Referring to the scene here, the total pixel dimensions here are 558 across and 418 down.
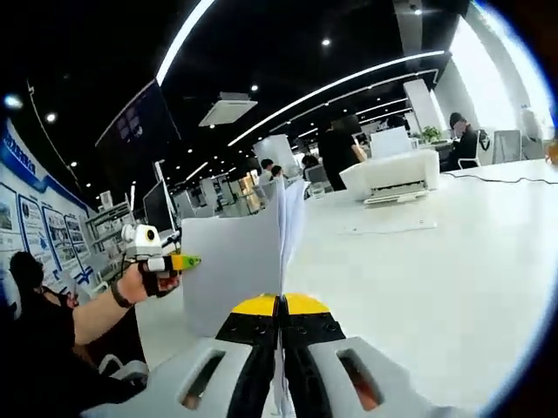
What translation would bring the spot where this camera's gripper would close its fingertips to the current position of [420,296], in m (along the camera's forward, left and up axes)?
(0.059, -0.193, -0.068)

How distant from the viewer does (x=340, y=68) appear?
291.3 cm

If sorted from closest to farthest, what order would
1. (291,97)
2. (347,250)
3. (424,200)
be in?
(347,250) < (424,200) < (291,97)

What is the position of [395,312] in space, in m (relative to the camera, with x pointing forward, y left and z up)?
(0.188, -0.159, -0.138)

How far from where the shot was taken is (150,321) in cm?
32.8

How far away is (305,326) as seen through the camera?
0.229 ft

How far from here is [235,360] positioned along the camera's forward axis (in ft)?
0.15

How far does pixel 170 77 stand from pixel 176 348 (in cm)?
297.6

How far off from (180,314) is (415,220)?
0.64 meters

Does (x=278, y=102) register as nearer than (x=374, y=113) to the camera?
Yes

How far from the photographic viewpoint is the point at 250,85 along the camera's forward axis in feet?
9.49

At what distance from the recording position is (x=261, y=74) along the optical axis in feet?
8.63

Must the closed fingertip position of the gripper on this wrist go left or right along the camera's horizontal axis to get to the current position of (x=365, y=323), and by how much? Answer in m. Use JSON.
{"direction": "right", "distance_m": 0.105}

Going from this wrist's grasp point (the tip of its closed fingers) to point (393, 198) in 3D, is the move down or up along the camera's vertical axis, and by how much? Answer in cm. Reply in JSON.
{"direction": "up", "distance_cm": 10.5}

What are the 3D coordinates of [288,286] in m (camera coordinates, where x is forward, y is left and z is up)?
(0.358, -0.018, -0.155)

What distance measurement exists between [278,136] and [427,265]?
628.3 cm

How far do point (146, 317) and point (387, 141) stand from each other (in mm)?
1238

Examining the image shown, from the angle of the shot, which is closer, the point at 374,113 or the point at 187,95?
the point at 187,95

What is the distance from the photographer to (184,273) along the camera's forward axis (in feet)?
0.97

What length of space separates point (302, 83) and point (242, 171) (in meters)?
3.05

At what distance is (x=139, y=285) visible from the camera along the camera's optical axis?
0.27 m

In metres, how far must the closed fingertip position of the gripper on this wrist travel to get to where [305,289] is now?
0.23

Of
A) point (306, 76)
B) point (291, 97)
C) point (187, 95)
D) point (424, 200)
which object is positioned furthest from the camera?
point (291, 97)

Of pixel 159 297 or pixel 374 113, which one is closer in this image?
pixel 159 297

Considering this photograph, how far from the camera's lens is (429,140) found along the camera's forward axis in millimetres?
2359

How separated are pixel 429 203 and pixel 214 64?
2.96 meters

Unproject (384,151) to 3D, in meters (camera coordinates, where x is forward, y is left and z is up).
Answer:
(0.810, -0.544, 0.312)
